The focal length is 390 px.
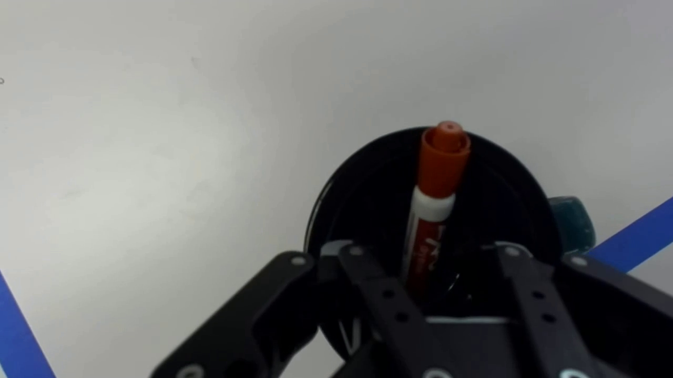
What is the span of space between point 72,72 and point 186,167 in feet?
0.311

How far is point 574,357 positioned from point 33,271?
280mm

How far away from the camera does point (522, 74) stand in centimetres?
25.5

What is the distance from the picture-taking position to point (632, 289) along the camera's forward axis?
0.346 ft

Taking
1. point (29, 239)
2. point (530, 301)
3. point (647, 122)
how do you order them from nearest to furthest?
point (530, 301) < point (29, 239) < point (647, 122)

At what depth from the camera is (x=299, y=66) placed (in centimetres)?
25.0

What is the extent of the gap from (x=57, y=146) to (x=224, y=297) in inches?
5.54

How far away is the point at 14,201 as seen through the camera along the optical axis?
23.7cm

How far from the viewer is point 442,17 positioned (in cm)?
25.6

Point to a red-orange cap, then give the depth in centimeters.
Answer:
(440, 170), 14.2 centimeters

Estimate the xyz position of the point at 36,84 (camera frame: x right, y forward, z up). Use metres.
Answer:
(-0.191, 0.243, 0.067)

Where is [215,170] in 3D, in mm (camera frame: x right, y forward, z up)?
(-78, 243, 13)

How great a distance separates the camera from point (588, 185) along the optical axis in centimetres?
25.2

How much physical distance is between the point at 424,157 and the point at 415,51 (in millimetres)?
138

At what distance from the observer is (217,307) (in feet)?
0.775

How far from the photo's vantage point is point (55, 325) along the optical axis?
0.232m

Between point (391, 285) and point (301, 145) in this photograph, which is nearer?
point (391, 285)

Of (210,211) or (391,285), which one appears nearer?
(391,285)
